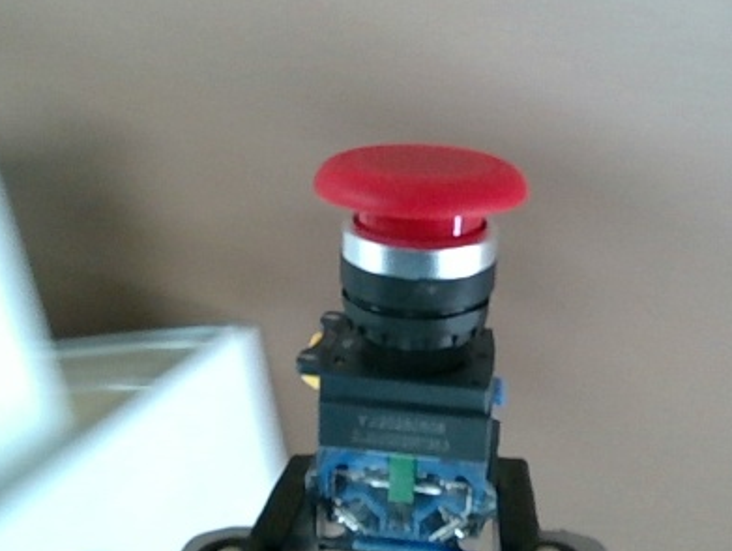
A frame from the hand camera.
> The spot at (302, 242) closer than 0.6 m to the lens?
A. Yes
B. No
A
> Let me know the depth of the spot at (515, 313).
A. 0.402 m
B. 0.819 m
A
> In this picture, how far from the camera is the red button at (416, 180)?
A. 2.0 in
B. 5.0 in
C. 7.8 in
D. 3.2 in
B
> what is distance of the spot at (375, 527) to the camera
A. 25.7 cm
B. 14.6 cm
B
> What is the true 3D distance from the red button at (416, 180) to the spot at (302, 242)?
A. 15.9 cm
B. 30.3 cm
B
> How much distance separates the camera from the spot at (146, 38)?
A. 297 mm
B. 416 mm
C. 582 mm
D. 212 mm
B
